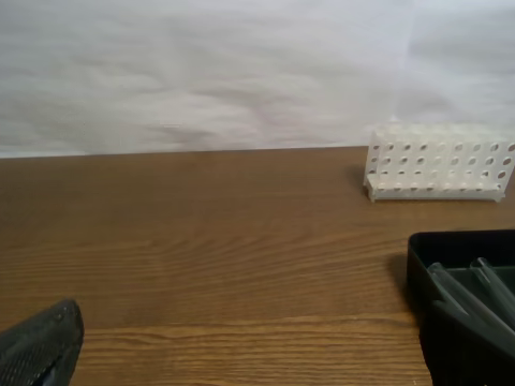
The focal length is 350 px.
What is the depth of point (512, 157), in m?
0.444
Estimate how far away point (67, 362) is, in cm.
9.2
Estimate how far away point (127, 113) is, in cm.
59.7
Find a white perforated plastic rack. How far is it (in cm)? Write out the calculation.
Location: (431, 161)
Endpoints: (443, 124), (443, 198)
Apparent size = 198 - 124 = 74 px
Real size ≈ 10.1 cm
Depth = focal length * real size / apparent size = 350 * 10.1 / 74 = 47.8 cm
